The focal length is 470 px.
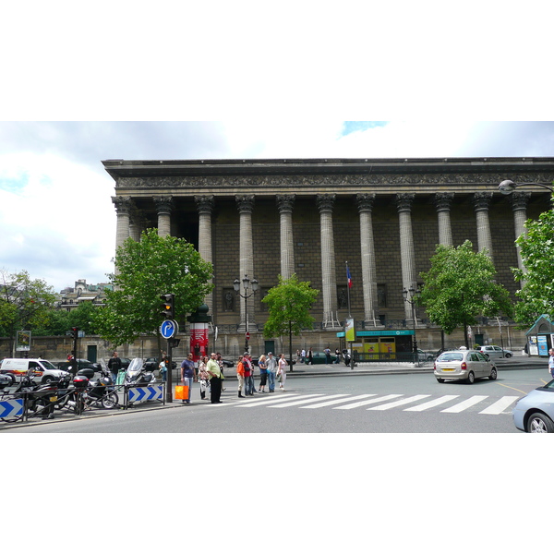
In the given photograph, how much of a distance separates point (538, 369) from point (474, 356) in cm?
1051

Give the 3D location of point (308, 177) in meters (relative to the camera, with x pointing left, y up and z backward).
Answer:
(-3.18, 9.92, -46.78)

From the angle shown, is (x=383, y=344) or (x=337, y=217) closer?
(x=383, y=344)

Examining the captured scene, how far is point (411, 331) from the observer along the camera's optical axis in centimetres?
3753

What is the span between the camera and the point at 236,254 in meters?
51.2

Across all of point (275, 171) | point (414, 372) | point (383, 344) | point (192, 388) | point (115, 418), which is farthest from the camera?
point (275, 171)

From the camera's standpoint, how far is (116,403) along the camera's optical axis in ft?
50.8

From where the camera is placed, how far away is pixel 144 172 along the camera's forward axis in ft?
150

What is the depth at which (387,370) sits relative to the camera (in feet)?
100

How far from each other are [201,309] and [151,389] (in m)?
9.91

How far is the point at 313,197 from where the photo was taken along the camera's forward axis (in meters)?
47.2

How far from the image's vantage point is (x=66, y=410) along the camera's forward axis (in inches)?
560

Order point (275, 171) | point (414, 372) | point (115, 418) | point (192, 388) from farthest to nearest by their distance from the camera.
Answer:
point (275, 171) → point (414, 372) → point (192, 388) → point (115, 418)

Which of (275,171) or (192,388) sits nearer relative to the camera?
(192,388)

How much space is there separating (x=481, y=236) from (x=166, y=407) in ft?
132

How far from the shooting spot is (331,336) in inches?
1714

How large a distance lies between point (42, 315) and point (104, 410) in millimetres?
38794

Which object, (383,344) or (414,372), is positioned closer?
(414,372)

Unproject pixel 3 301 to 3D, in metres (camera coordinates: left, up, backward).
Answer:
(27.25, -2.44, -46.59)

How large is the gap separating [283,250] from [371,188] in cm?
1091

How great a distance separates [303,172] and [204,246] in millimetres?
12254

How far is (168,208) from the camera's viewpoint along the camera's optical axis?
45750mm

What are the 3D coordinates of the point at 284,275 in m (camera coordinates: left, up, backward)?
(-0.75, 0.13, -44.56)
